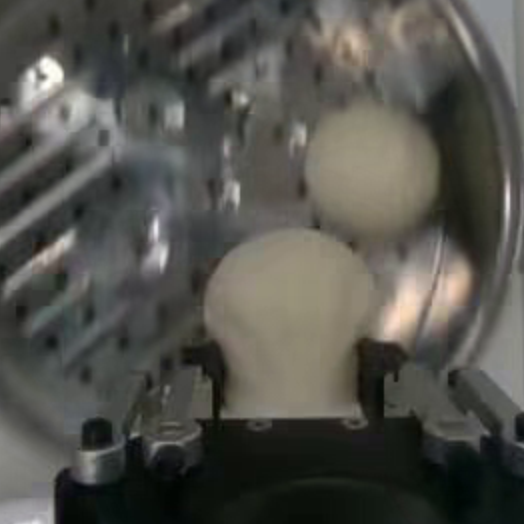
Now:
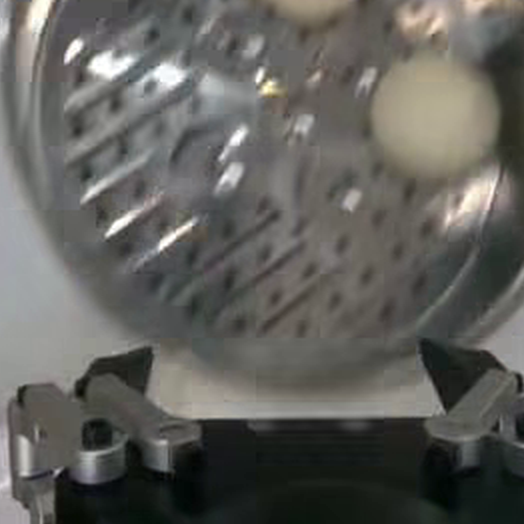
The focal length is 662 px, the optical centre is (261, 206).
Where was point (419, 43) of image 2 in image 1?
[354, 88]
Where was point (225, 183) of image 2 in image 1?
[153, 262]
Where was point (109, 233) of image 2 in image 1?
[32, 327]
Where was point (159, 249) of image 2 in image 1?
[88, 339]
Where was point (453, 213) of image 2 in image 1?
[399, 270]
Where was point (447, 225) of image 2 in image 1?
[394, 283]
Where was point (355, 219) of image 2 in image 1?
hidden
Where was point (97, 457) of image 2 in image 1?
on the gripper
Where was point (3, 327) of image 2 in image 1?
out of view
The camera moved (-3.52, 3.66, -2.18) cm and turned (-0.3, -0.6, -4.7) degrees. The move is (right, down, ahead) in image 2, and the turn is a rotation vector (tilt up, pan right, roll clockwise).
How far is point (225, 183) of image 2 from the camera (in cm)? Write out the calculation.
Same point in image 1: (153, 262)
Lens distortion: small
Corrected for the turn = (153, 262) rotated by (0.3, 0.6, 4.7) degrees = (156, 250)
Parallax in x = 156 - 225 = -69 px
Pixels from centre = 156 - 261 = -105 px
Depth = (focal length * move right - pixels from centre * move ahead) / parallax = (662 * (-3.52) - (-105) * (-2.18)) / (-69) = (-2330.24 - 228.9) / (-69) = -2559.14 / (-69) = 37.1 cm
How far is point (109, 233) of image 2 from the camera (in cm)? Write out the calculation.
Same point in image 1: (32, 327)
Lens distortion: small
Corrected for the turn = (32, 327) rotated by (0.3, 0.6, 4.7) degrees = (31, 304)
Parallax in x = 31 - 109 = -78 px
Pixels from centre = 31 - 261 = -230 px
Depth = (focal length * move right - pixels from centre * move ahead) / parallax = (662 * (-3.52) - (-230) * (-2.18)) / (-78) = (-2330.24 - 501.4) / (-78) = -2831.64 / (-78) = 36.3 cm
